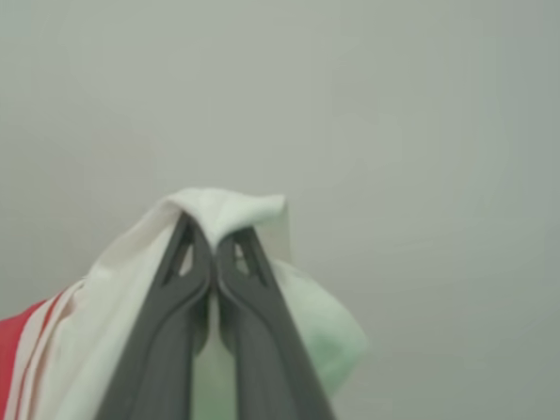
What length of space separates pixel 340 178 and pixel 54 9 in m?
0.326

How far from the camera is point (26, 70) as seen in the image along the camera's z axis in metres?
0.445

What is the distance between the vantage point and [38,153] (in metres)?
0.472

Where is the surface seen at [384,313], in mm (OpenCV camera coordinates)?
(100, 99, 469)

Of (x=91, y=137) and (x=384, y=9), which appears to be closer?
(x=384, y=9)

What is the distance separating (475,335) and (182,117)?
345 mm

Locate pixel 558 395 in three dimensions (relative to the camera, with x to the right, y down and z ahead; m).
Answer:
(0.257, 0.172, 0.468)

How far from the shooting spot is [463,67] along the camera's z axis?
0.392 metres

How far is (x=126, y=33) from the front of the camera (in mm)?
421

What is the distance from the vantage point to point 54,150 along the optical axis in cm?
46.8

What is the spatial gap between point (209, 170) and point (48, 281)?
25.0 cm

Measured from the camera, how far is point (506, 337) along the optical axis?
1.499 ft

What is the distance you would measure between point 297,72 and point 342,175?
0.334 feet

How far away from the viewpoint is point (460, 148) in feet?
1.350

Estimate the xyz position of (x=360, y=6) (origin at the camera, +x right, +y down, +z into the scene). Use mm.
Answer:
(67, -170, 388)

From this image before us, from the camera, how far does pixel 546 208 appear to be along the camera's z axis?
0.416 meters

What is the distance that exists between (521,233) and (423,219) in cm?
8.0

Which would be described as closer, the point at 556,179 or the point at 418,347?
the point at 556,179

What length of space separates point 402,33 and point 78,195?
0.356 m

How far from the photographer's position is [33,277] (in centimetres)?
52.1

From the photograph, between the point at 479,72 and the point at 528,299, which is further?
the point at 528,299
